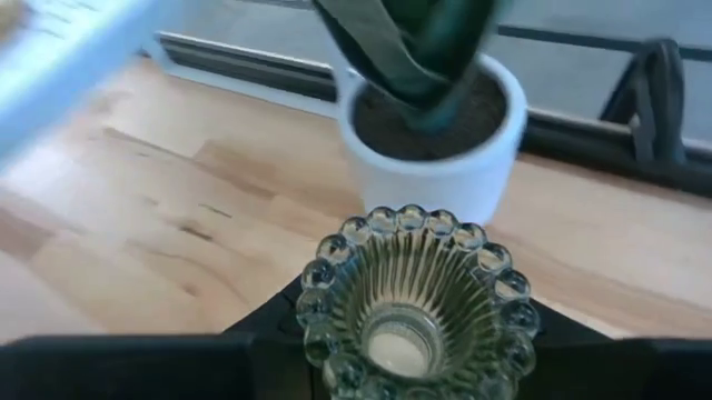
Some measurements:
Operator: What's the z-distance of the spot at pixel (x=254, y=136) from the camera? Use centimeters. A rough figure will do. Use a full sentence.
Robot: The spot at pixel (x=254, y=136) sits 30 cm from the camera.
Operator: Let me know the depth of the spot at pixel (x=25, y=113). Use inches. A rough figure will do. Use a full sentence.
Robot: The estimated depth of the spot at pixel (x=25, y=113) from the camera is 4 in.
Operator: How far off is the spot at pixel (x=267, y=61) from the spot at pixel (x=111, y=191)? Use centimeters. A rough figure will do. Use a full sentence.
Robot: The real-world distance between the spot at pixel (x=111, y=191) and the spot at pixel (x=267, y=61) is approximately 17 cm.
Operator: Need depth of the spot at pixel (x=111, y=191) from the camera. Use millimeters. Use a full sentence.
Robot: The spot at pixel (x=111, y=191) sits 298 mm from the camera.
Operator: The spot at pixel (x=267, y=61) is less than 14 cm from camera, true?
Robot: No.
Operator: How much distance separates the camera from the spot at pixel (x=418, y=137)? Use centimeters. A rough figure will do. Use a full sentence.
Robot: The spot at pixel (x=418, y=137) has a depth from the camera of 18 cm.
